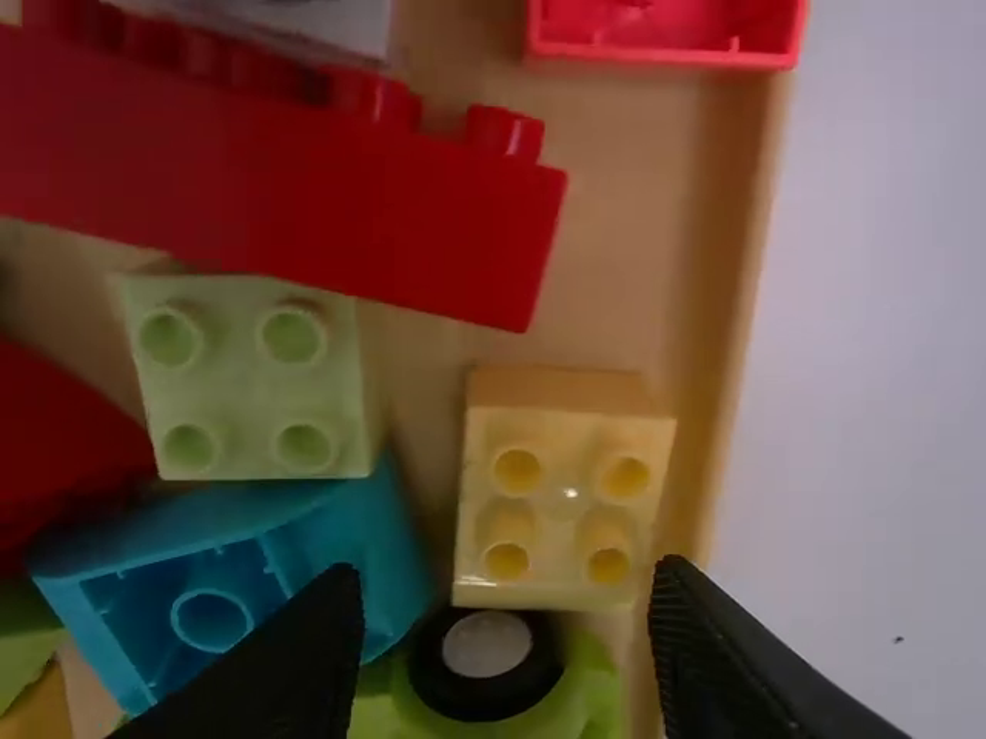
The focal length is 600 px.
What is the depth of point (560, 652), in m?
0.111
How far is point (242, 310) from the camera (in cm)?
8.2
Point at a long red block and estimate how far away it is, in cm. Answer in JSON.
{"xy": [308, 171], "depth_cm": 6.5}
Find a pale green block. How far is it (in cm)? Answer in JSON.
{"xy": [247, 373], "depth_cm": 8.5}
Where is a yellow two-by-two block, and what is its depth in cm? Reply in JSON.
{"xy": [564, 490], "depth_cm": 9.5}
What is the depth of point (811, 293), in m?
0.107
